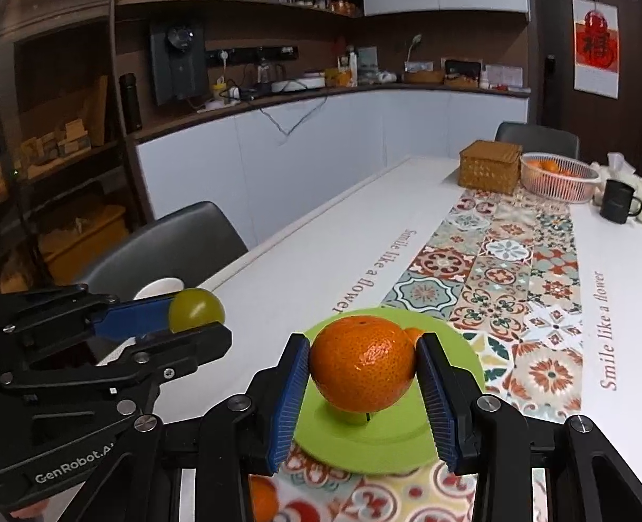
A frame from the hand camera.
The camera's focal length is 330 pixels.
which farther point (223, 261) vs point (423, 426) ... point (223, 261)
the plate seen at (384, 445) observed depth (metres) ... 0.258
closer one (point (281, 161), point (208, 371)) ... point (208, 371)
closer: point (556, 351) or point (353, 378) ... point (353, 378)
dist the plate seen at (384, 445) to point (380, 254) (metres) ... 0.357
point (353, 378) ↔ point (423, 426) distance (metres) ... 0.224
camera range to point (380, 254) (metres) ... 0.563
